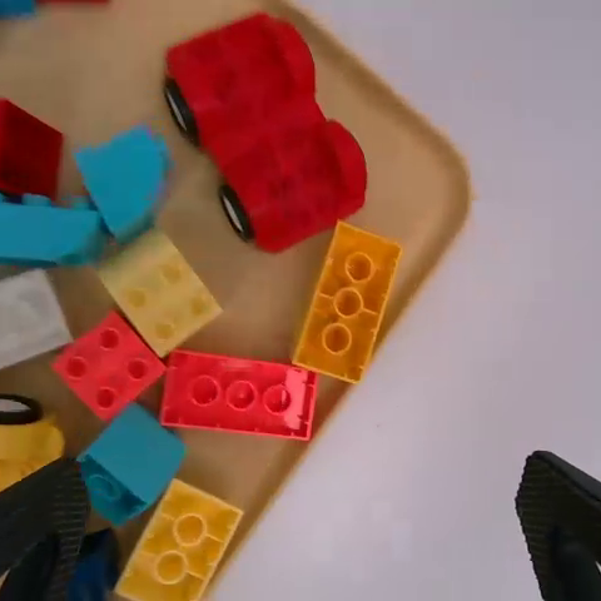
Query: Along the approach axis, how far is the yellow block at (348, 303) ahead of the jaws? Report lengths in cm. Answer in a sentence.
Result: Only counting the approach direction, the yellow block at (348, 303) is forward of the fingertip plane by 12 cm.
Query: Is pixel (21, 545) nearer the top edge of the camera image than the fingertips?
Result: No.
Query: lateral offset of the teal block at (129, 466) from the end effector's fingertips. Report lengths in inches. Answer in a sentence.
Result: The sideways correction needed to align the end effector with the teal block at (129, 466) is 3 in to the left.
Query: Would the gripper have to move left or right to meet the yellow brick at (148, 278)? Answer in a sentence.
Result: Measured against the claw, the yellow brick at (148, 278) lies left.
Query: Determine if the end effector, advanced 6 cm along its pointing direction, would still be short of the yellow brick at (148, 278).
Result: yes
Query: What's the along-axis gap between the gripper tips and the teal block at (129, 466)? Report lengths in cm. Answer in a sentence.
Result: Projected onto the approach axis, the distance from the fingertips to the teal block at (129, 466) comes to 7 cm.
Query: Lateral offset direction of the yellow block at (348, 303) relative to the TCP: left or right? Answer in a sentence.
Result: To center on the yellow block at (348, 303), the arm must translate right.
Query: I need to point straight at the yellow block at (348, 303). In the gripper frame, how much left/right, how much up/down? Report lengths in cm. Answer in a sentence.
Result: It's 2 cm to the right and 2 cm down in the gripper's frame.
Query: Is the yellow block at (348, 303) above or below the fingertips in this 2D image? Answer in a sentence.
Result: In the 2D image, the yellow block at (348, 303) is above the fingertips.
